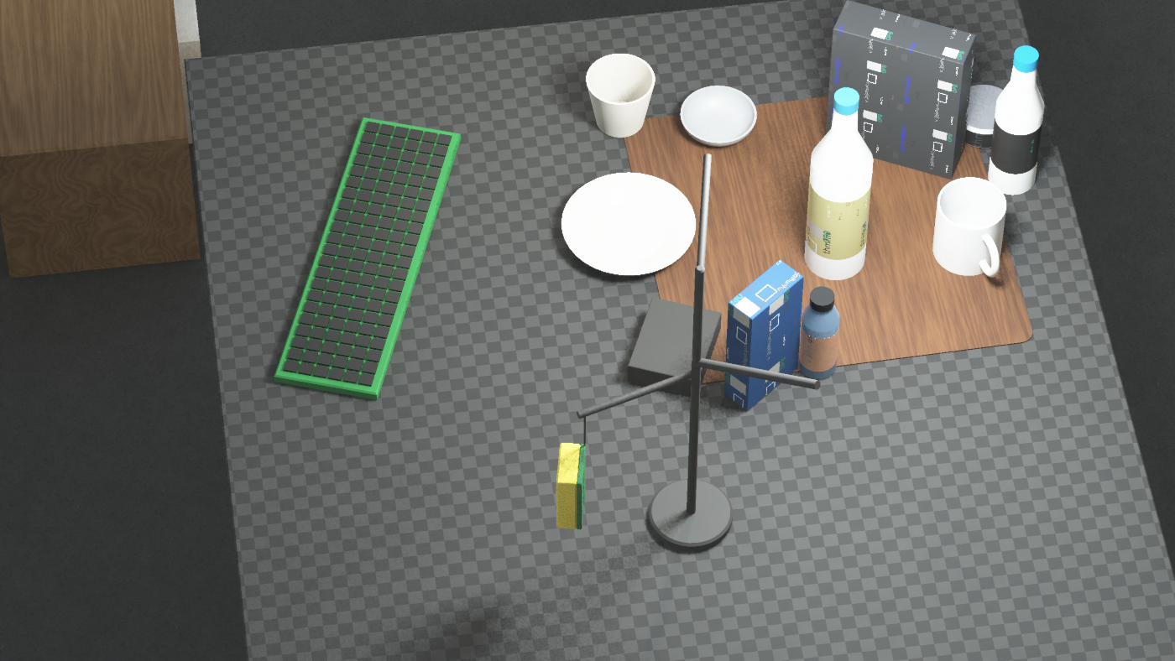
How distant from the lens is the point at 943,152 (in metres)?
5.484

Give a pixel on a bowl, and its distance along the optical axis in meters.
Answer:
(718, 116), 5.580 meters

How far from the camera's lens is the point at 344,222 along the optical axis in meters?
5.452

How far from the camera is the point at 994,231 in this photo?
536.8cm

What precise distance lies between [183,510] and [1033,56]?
5.255ft

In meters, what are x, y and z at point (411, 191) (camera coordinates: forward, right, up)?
(5.485, -0.222, 0.176)

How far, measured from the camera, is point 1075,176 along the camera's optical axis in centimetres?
670.5

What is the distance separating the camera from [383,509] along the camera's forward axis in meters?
5.194

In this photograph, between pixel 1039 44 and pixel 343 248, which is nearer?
pixel 343 248

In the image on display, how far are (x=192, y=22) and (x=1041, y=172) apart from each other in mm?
1597

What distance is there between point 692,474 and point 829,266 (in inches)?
16.47

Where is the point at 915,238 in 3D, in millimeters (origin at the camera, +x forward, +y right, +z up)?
(5458, 412, 116)

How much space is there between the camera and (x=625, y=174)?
5.496 m

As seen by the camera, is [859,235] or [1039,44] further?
[1039,44]

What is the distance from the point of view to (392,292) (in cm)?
538.2

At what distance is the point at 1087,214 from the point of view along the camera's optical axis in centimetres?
665.8

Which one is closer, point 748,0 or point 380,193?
point 380,193

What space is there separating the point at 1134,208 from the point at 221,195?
1.749 m
